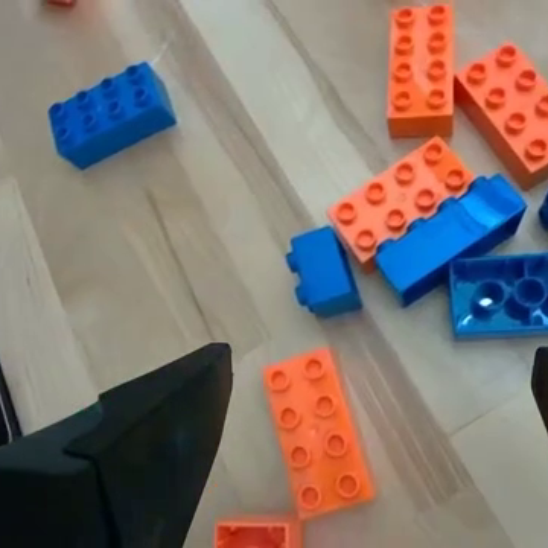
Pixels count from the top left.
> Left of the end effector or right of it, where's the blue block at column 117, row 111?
left
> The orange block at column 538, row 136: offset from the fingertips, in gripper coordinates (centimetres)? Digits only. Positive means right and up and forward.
7.6, 3.7, 13.2
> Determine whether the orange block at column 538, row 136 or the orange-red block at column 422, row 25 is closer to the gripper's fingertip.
orange block
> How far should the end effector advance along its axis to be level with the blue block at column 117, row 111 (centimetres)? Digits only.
18.2
